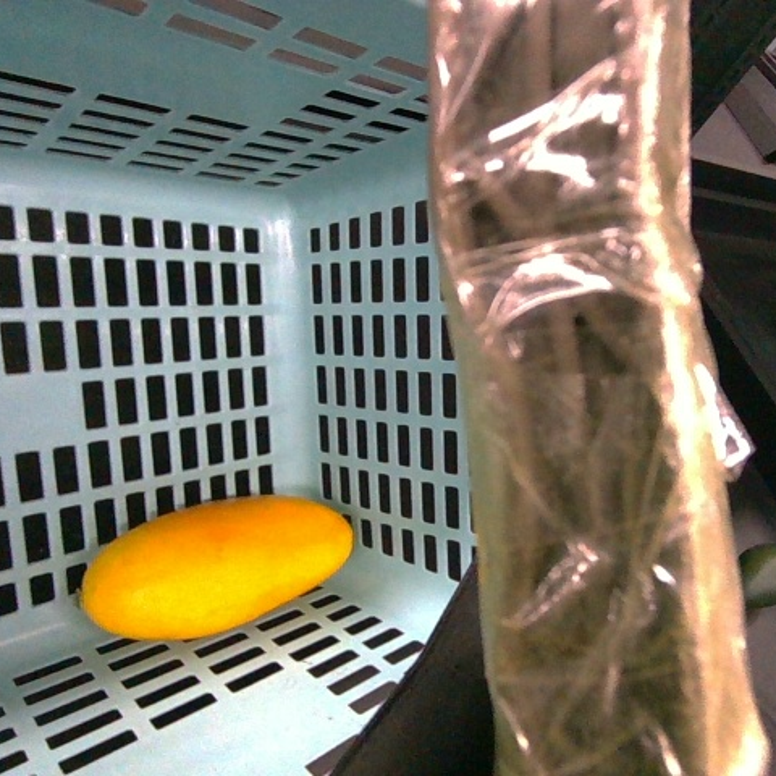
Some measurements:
the mango how wide
About 2.3 inches.
Estimate how far from the lens the mango is.
About 11.4 inches.
